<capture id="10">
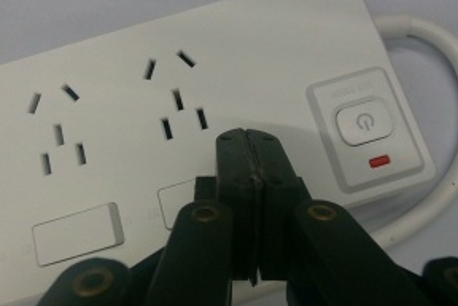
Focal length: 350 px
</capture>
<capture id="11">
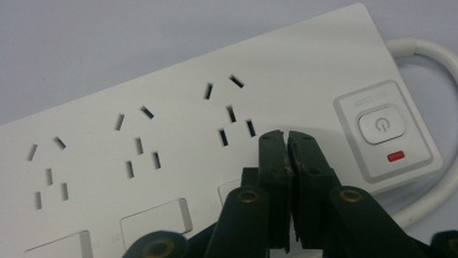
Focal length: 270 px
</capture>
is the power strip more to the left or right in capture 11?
left
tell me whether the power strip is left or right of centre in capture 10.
left
